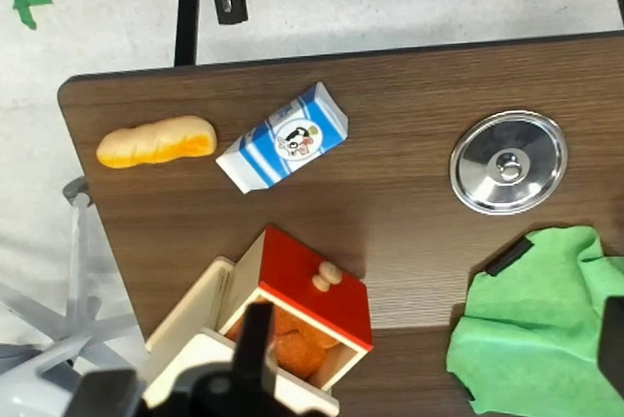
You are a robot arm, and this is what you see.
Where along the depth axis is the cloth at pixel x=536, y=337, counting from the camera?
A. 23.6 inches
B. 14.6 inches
A

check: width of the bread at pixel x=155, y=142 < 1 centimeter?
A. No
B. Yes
A

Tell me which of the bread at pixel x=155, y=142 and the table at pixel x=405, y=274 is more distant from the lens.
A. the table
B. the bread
A

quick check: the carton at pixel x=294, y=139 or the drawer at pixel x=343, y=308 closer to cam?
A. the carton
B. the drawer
A

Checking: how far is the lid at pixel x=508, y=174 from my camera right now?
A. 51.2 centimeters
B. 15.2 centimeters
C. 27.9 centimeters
A

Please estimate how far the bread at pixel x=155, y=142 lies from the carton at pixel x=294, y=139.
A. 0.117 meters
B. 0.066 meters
A

